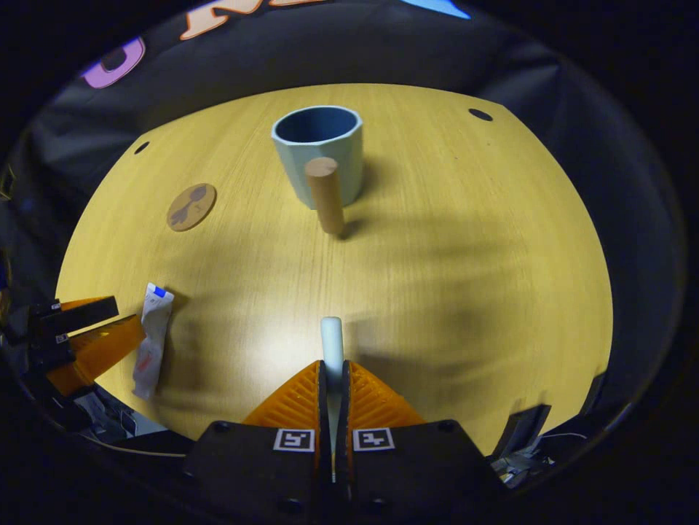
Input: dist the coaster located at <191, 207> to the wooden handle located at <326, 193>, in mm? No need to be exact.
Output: 229
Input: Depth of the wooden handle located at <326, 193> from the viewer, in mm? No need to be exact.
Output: 160
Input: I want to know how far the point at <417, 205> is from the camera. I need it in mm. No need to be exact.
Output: 248
